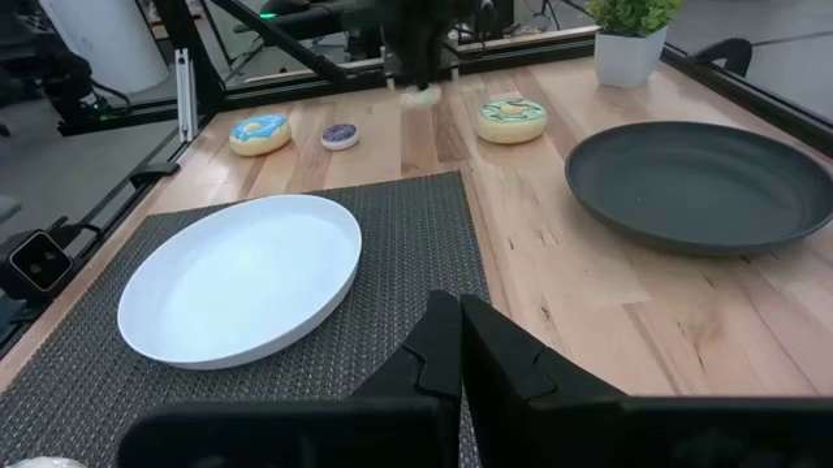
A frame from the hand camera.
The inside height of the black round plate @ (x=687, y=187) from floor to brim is 2.1 centimetres.
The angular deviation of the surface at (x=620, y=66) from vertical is 10 deg.
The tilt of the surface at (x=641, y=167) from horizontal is 2 deg.
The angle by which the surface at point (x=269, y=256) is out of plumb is 90 deg.
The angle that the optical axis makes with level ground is 37 deg.
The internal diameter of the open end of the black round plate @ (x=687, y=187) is 18.4 centimetres.
